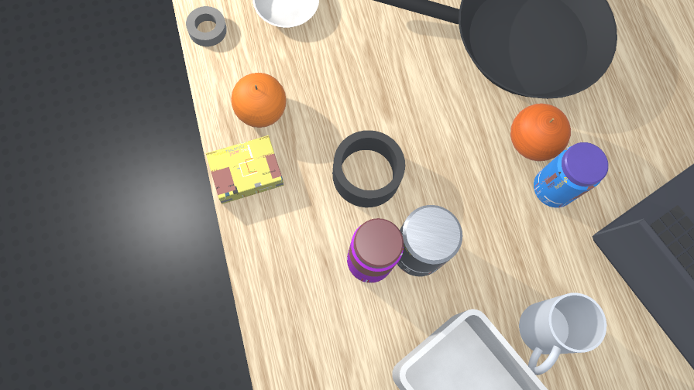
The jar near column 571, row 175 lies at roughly 0.75m from the camera.
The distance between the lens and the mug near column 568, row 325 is 0.80m.
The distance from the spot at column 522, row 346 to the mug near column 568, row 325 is 0.07m.
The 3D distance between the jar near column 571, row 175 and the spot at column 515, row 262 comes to 0.15m.
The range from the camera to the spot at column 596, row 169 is 0.75m.
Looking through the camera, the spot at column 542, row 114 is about 0.82m away.
